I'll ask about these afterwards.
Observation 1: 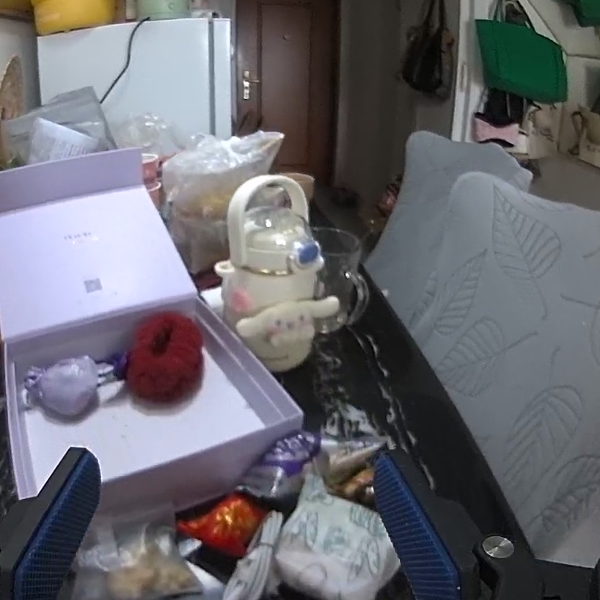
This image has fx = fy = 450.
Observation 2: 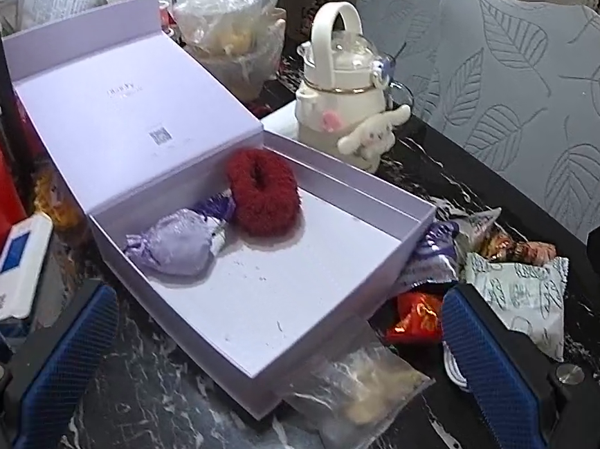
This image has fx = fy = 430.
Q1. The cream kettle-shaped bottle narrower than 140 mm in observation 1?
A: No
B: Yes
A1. B

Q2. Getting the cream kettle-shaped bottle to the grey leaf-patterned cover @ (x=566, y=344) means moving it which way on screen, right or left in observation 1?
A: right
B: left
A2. A

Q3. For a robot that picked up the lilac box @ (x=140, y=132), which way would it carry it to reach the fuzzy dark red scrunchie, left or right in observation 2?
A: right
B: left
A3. A

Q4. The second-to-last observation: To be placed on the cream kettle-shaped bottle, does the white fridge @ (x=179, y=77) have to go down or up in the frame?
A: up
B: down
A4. B

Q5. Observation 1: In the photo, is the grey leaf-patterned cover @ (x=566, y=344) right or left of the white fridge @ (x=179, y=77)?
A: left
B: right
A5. B

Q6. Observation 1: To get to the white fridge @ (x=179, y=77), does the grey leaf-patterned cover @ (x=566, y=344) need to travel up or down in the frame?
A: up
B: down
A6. A

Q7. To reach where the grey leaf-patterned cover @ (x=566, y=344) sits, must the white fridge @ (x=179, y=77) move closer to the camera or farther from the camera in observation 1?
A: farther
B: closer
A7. B

